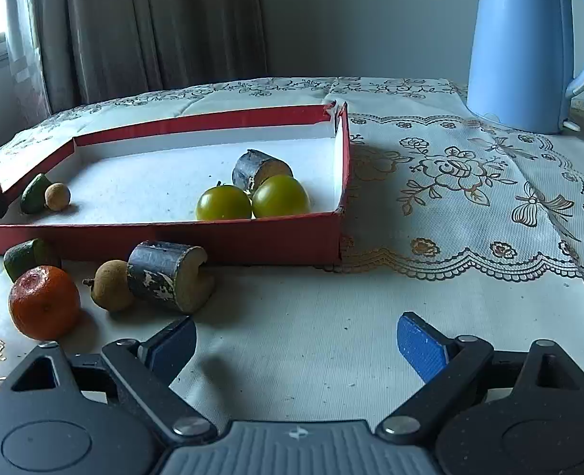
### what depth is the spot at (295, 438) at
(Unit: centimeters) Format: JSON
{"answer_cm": 5.4}

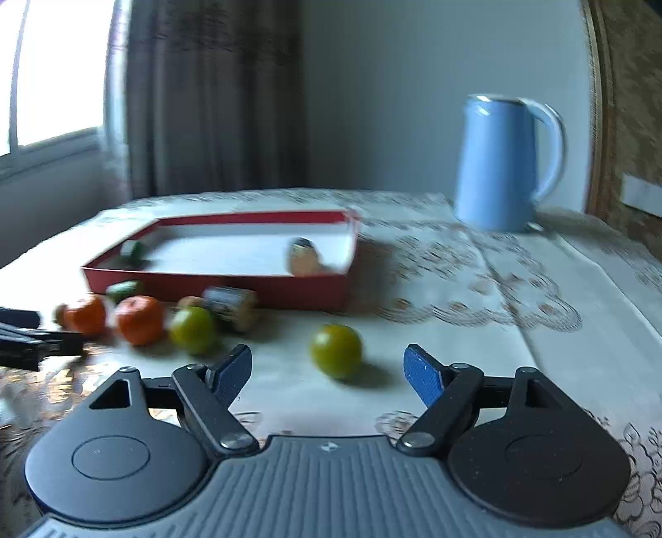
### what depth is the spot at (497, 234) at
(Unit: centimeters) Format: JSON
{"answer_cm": 43.6}

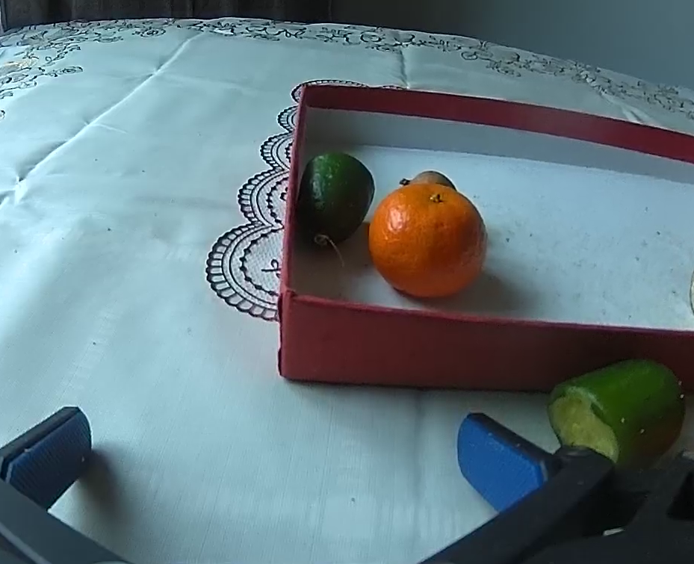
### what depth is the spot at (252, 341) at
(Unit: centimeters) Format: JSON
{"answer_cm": 18.1}

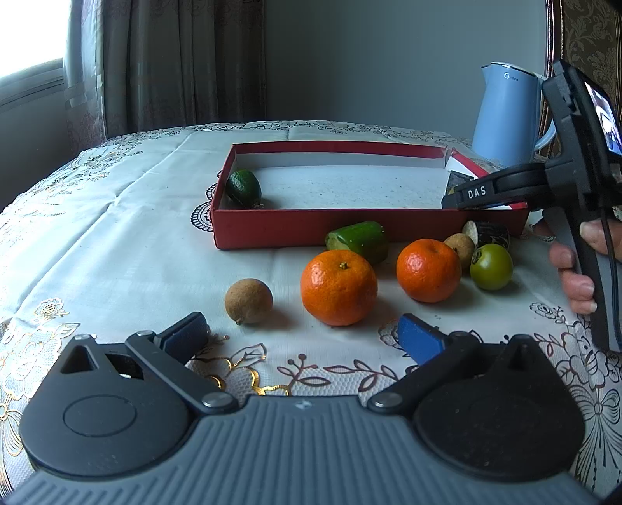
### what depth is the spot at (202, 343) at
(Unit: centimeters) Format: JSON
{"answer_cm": 13.2}

